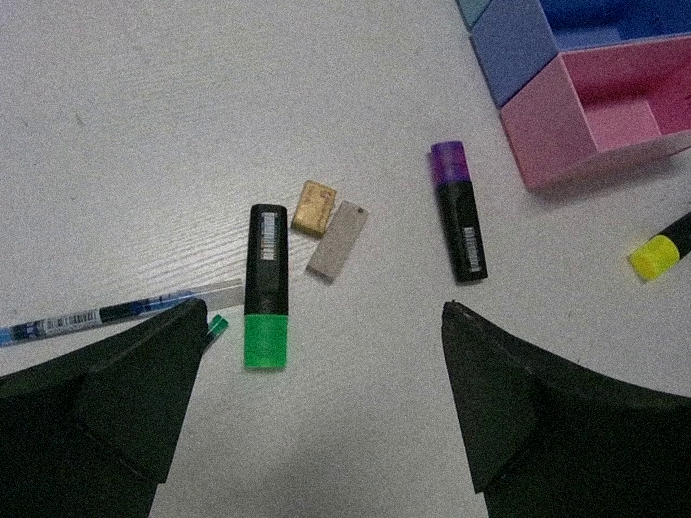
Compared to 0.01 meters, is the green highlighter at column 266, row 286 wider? Yes.
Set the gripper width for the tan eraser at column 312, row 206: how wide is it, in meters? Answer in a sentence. It measures about 0.023 meters.
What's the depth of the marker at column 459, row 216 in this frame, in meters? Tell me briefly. 0.305 meters.
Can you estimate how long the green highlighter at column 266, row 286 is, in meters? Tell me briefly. Somewhere around 0.104 meters.
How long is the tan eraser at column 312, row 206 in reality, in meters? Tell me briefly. Probably 0.035 meters.
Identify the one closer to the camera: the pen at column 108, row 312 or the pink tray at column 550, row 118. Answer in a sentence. The closer one is the pen.
